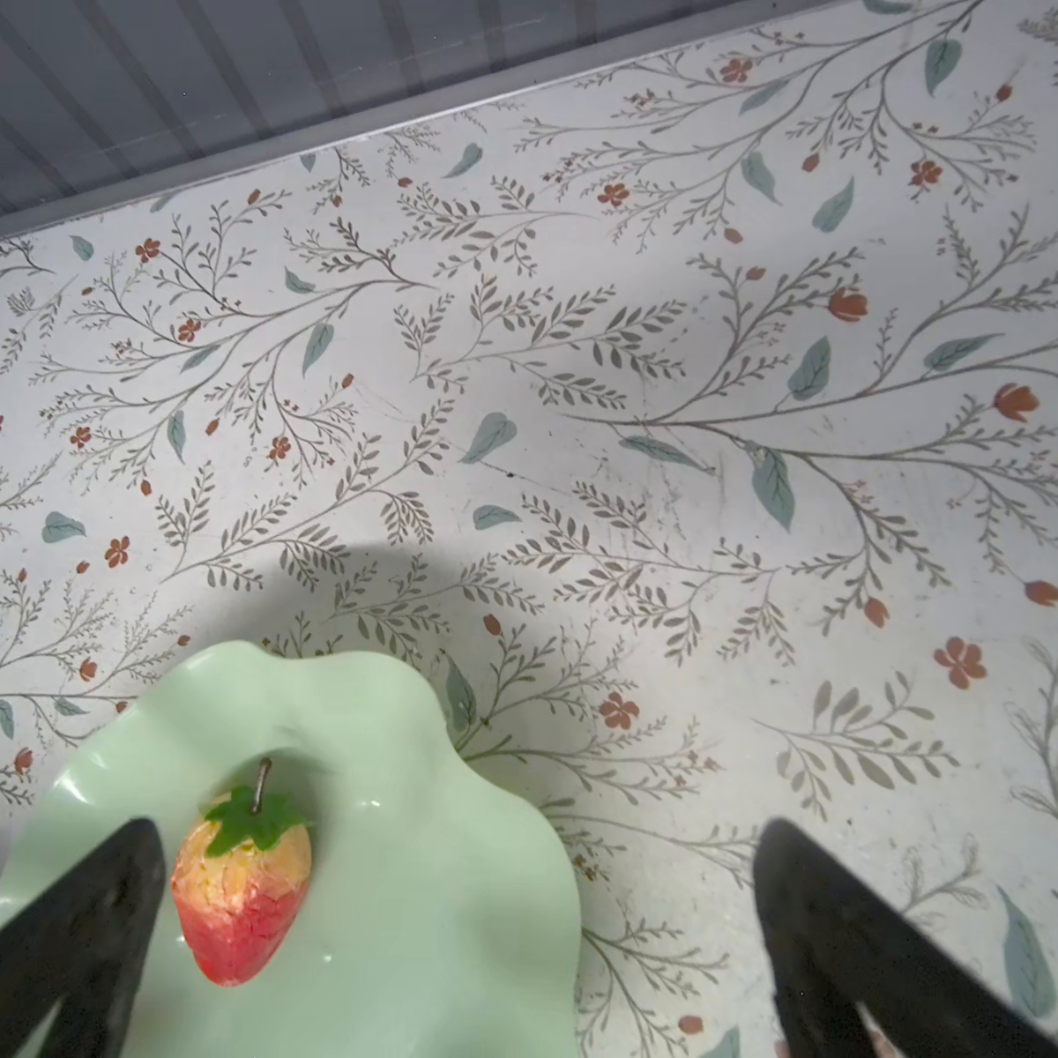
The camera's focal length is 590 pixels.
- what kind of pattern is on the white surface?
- it has a botanical print of thin branches, leaves and small reddish flowers.
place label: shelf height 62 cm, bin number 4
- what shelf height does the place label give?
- the label gives a shelf height of 62 cm.
- Width across the red strawberry seen at column 241, row 897, please. (in cm)
- approx. 5 centimeters
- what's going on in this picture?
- a gripper's dark fingers are over a floral-patterned surface, with a fake-looking strawberry sitting in a pale green wavy-edged dish.
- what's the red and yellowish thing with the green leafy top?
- a strawberry, probably a fake one
